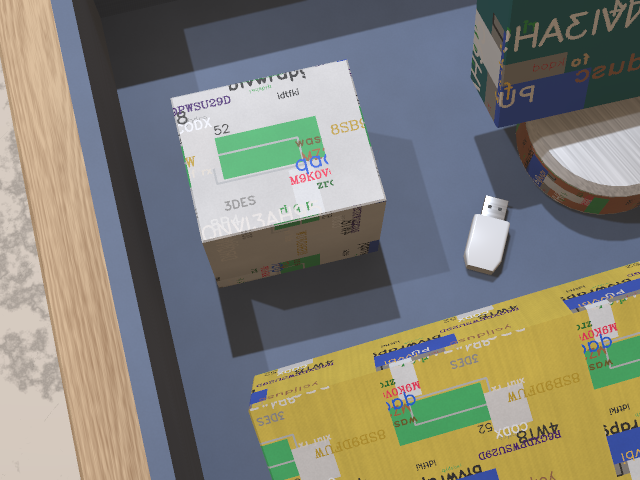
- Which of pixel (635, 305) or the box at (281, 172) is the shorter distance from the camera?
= pixel (635, 305)
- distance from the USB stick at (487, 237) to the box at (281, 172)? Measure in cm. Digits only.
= 12.3
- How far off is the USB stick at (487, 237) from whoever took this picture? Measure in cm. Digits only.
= 52.6
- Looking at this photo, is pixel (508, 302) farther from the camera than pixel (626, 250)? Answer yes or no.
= No
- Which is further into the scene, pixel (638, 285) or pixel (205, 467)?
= pixel (205, 467)
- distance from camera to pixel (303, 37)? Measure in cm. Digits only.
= 57.1
